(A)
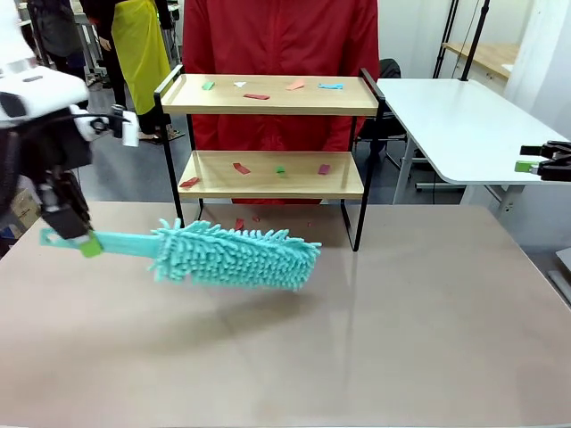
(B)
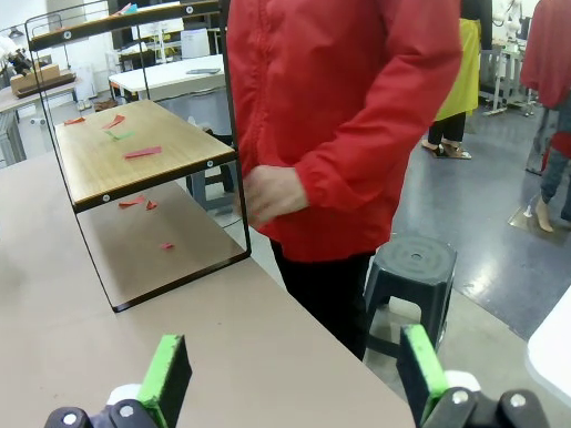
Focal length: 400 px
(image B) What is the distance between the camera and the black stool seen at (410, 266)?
about 1.234 m
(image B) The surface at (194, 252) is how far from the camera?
about 0.585 m
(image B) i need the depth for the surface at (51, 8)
about 4.600 m
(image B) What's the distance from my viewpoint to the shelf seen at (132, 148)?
about 0.519 m
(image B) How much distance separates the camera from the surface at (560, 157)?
about 1.857 m
